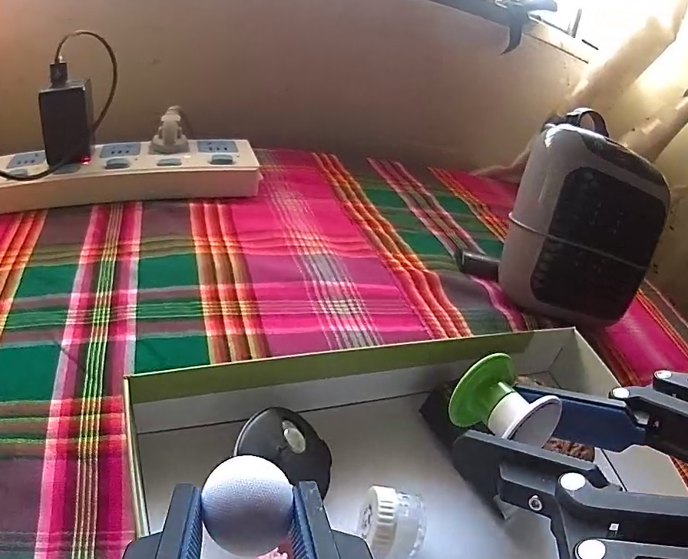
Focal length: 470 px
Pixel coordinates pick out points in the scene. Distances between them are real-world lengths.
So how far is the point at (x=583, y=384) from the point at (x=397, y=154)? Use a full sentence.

Taking depth into account, the point at (x=583, y=384) and the point at (x=397, y=154) are 37.9 centimeters apart.

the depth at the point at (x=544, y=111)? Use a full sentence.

In this image, the depth of the point at (x=544, y=111) is roughly 56.9 centimeters.

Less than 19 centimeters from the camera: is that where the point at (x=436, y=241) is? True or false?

false

